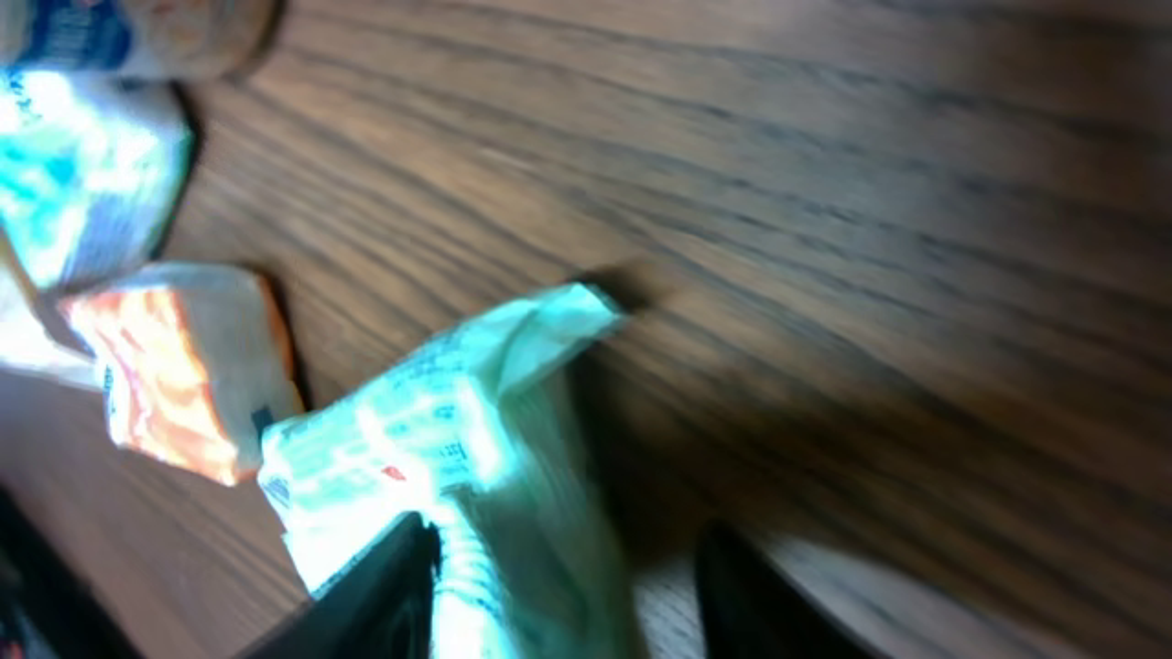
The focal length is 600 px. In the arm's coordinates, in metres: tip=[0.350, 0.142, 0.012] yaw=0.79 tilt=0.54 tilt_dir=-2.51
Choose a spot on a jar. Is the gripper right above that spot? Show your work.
Jar: at (152, 39)
Where the gripper would land: (579, 545)
Offset right in the image ≈ -0.093 m
Offset up in the image ≈ 0.078 m
Image right, in the arm's axes = (cos(yaw), sin(yaw)) = (cos(0.79), sin(0.79)) = (0.704, 0.710)
Image up, in the arm's axes = (-sin(yaw), cos(yaw)) = (-0.710, 0.704)
Move = offset right * image right + offset up * image up = -0.093 * (0.704, 0.710) + 0.078 * (-0.710, 0.704) = (-0.121, -0.011) m
New position = tip + move = (0.350, 0.142) + (-0.121, -0.011) = (0.229, 0.131) m
Distance to move = sqrt((-0.121)^2 + (-0.011)^2) = 0.121 m
Lined up (within 0.02 m)? 0.121 >= 0.02, so no
